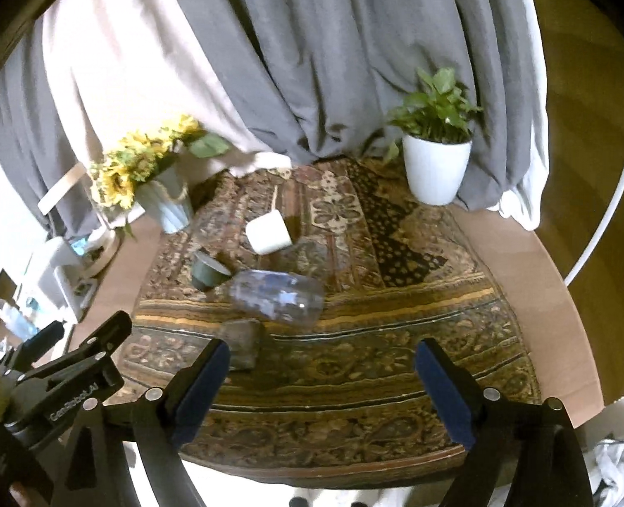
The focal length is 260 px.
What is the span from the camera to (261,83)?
42.8cm

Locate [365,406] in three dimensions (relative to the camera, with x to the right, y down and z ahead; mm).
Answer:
(61, 177, 252)

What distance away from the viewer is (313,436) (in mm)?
236

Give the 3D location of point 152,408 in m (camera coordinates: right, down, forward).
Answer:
(-0.054, 0.050, 0.061)

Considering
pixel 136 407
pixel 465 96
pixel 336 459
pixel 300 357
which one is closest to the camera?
pixel 136 407

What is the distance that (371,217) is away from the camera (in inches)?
19.06

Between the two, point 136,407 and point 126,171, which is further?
point 126,171

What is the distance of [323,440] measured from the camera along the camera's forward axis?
23.0 cm

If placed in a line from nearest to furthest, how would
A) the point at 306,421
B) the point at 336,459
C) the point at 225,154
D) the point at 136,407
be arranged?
the point at 136,407 → the point at 336,459 → the point at 306,421 → the point at 225,154

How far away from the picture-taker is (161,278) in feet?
1.524

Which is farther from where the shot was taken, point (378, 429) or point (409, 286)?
point (409, 286)

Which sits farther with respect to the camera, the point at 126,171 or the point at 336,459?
the point at 126,171

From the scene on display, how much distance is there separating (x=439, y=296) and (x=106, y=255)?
80.7cm

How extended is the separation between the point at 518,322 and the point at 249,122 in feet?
2.322

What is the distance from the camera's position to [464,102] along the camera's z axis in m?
0.342

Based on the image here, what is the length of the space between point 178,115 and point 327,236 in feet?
1.435

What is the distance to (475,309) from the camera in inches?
12.11

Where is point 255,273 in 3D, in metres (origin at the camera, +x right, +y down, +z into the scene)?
(-0.077, 0.027, 0.342)

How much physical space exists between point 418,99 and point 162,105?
565 mm

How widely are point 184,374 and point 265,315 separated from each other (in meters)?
0.239

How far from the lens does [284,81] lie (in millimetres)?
439

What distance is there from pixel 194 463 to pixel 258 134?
700 millimetres

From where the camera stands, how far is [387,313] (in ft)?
1.100
